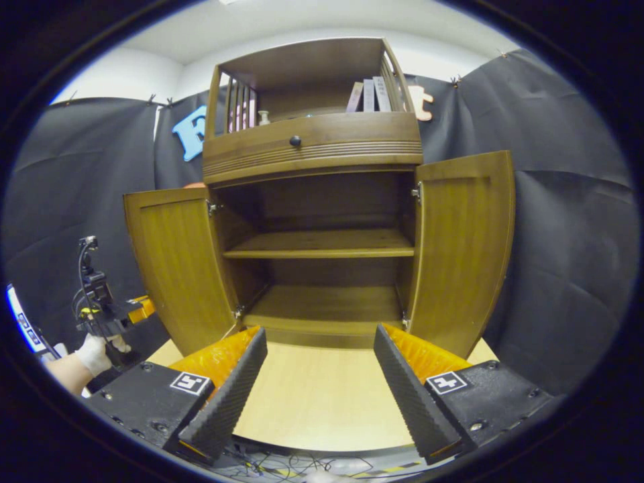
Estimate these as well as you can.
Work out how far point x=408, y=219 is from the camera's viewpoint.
22.7 inches
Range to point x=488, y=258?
8.3 inches
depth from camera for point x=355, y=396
16.1 inches
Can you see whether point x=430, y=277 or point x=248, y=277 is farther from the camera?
Point x=248, y=277
